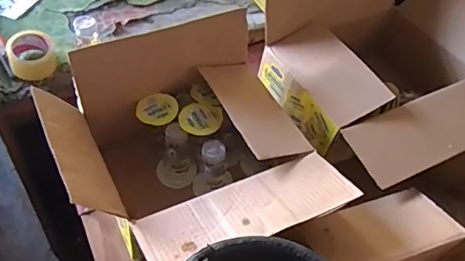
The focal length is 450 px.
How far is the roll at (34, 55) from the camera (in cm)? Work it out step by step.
Edge pixels: (31, 29), (31, 82)
Actual size ~ 11.3 cm
Size in the image = 82 - 29 = 53 px
Distance = focal length * actual size / size in the image = 450 * 11.3 / 53 = 95.9 cm
